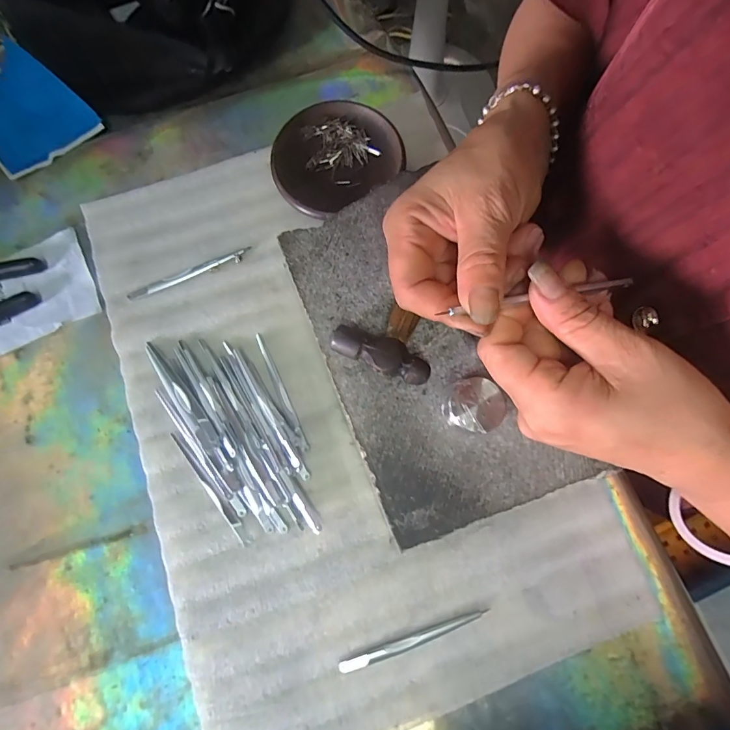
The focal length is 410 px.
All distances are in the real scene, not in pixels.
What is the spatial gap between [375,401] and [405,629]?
16.4 centimetres

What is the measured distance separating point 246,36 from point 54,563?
0.477 meters

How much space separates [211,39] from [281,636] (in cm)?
50.1

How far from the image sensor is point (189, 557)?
0.295 metres

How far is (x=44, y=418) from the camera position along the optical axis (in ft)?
1.061

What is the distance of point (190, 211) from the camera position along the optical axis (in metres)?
0.361

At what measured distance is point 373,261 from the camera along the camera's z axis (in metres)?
0.289

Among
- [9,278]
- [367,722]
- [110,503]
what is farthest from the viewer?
[9,278]

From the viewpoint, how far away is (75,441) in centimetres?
31.9

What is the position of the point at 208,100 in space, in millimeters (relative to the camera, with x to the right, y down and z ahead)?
(-149, -253, 390)

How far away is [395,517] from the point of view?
0.817ft

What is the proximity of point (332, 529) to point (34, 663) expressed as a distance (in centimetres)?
22.1

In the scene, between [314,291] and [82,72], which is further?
[82,72]

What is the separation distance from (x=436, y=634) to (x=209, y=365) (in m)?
0.258

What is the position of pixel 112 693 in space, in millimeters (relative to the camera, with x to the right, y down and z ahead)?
(-173, 225, 280)

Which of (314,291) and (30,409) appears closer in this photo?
(314,291)

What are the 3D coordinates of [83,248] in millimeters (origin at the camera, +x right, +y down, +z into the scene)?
(-242, -100, 350)

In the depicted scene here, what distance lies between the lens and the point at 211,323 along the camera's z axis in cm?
33.6

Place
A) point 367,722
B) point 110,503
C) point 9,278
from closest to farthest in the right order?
point 367,722
point 110,503
point 9,278

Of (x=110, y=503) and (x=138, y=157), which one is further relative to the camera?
(x=138, y=157)

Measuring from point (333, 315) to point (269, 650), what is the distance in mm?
236

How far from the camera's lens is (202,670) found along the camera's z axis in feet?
0.919

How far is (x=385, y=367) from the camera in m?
0.253
